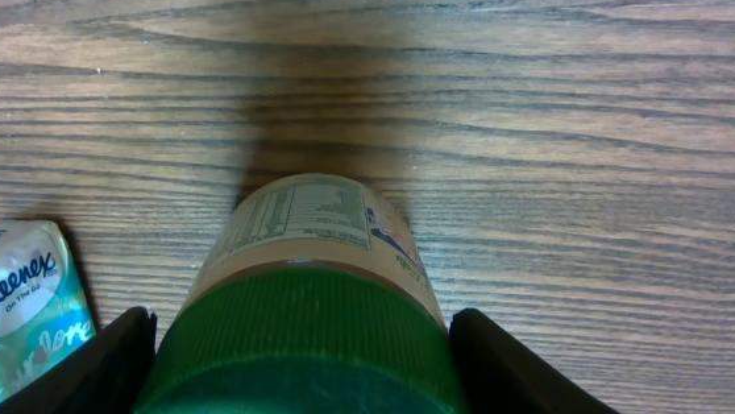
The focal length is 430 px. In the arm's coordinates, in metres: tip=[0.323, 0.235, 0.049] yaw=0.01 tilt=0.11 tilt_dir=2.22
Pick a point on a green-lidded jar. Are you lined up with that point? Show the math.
Green-lidded jar: at (306, 334)
Where the gripper would land: (325, 220)
Gap right in the picture ≈ 0.000 m
Gap up in the picture ≈ 0.021 m (measured in the arm's xy plane; from this camera angle, the point appears below the landing spot)
Picture right, in the arm's axes = (cos(yaw), sin(yaw)) = (cos(0.01), sin(0.01)) = (1.000, 0.010)
Picture up, in the arm's axes = (-sin(yaw), cos(yaw)) = (-0.010, 1.000)
Move = gap right * picture right + gap up * picture up = 0.000 * (1.000, 0.010) + 0.021 * (-0.010, 1.000) = (0.000, 0.021) m
Goal = tip + move = (0.323, 0.235) + (0.000, 0.021) = (0.323, 0.256) m
Length of the move = sqrt(0.000^2 + 0.021^2) = 0.021 m
Lined up (within 0.02 m)? 0.021 >= 0.02, so no
